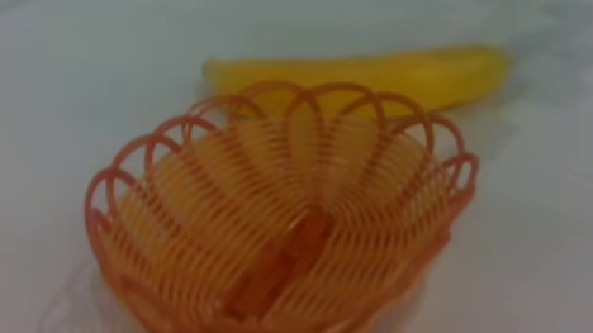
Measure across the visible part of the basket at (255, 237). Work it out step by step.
Real size ~ 13.8 cm
Edges: (86, 221), (451, 221)
Size in the image = 451 - 86 = 365 px
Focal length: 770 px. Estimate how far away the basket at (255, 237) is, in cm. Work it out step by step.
Depth = focal length * real size / size in the image = 770 * 13.8 / 365 = 29.1 cm
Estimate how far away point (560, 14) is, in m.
0.603
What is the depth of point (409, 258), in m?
0.289
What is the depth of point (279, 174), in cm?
34.6
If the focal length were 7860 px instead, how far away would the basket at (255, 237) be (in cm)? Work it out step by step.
Depth = focal length * real size / size in the image = 7860 * 13.8 / 365 = 297.2 cm
